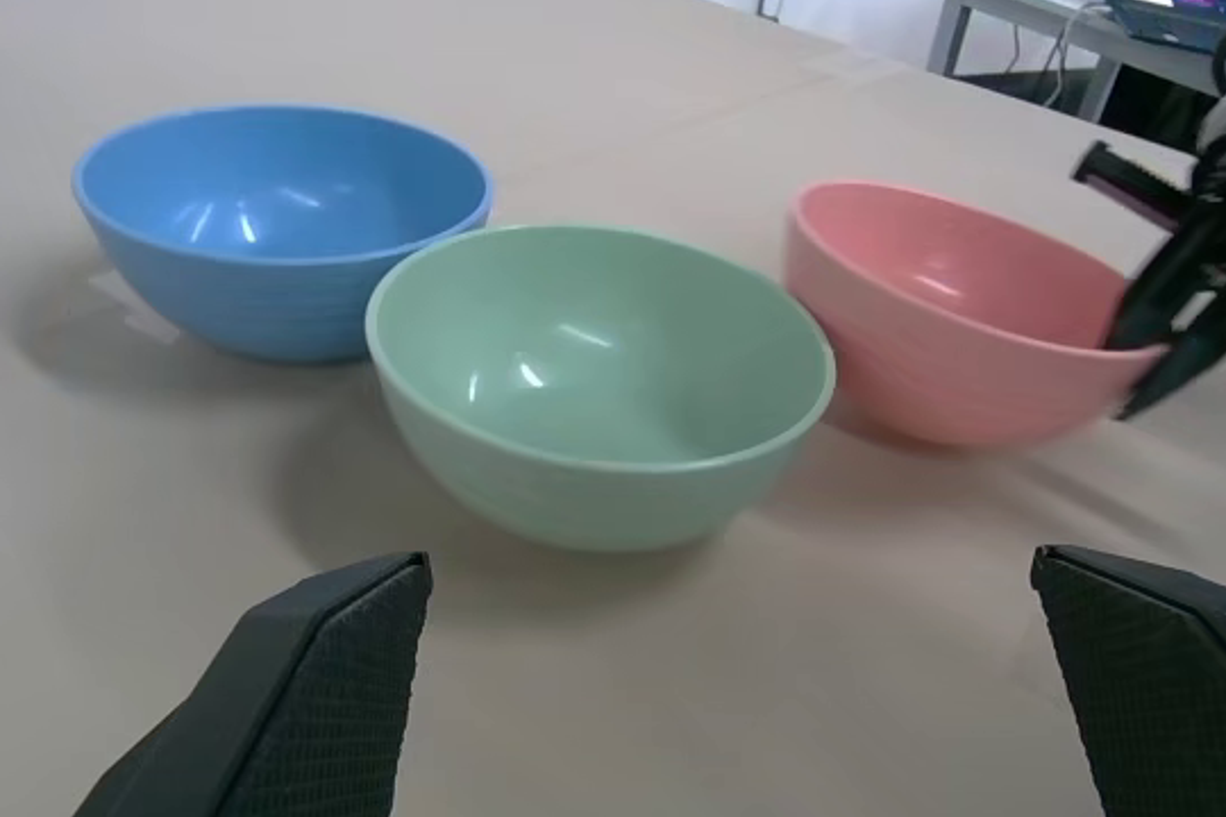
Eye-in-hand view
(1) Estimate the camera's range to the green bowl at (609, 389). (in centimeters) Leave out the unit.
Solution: 31.1
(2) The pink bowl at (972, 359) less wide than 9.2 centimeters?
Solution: No.
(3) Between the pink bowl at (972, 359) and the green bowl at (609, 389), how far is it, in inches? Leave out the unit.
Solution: 4.7
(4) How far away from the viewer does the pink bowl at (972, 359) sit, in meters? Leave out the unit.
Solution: 0.277
